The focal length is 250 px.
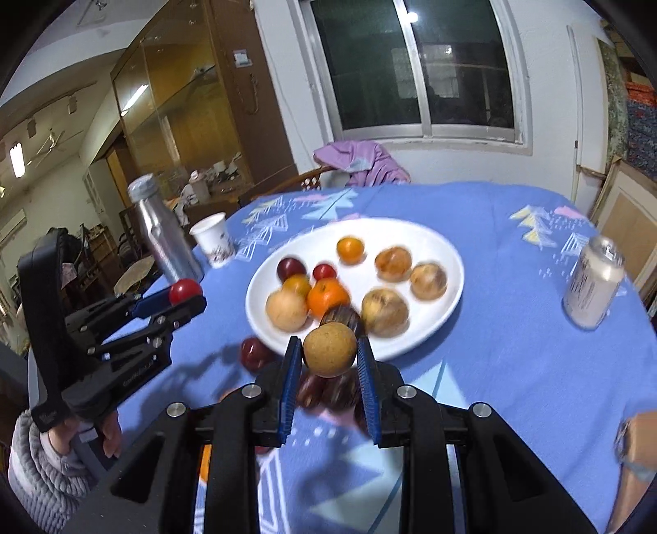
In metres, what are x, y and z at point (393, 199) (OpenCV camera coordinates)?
(0.130, -0.165, 0.490)

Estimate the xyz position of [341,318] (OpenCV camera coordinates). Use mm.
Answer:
(11, 35, 229)

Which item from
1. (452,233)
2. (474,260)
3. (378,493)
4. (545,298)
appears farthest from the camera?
(452,233)

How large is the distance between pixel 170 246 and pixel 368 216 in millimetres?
359

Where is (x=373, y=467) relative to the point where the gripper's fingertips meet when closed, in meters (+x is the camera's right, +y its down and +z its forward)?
(0.032, 0.107, 0.023)

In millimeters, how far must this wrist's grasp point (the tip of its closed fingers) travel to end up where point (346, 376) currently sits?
66

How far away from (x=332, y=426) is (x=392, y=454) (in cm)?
5.7

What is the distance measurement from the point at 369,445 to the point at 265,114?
1.473 metres

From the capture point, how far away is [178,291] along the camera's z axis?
188 mm

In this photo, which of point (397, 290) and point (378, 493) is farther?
point (397, 290)

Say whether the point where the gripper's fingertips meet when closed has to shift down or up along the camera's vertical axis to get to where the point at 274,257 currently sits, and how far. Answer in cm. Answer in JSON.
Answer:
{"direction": "up", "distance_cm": 6.9}

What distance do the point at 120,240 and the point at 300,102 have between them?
209.0 cm

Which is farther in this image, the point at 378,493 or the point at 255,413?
the point at 378,493

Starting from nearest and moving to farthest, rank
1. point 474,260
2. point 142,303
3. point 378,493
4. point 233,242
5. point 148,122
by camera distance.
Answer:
1. point 378,493
2. point 142,303
3. point 474,260
4. point 233,242
5. point 148,122

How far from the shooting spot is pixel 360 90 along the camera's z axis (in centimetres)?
116.5

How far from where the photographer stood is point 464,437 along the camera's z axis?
0.197ft

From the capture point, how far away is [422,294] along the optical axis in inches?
10.05

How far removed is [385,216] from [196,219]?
4.007 ft

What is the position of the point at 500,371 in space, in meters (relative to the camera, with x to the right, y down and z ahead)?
(0.158, 0.084, 0.184)

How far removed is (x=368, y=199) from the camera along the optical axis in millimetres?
515

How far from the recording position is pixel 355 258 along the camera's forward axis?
33.4 centimetres

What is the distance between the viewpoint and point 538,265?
10.44 inches

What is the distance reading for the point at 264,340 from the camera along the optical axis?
0.230 m

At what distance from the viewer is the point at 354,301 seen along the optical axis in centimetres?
29.2

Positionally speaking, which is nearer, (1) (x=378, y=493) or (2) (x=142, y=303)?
(1) (x=378, y=493)

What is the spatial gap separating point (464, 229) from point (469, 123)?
114.5 centimetres

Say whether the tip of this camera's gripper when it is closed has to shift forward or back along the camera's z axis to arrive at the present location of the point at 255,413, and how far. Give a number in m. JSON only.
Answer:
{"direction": "back", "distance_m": 0.059}
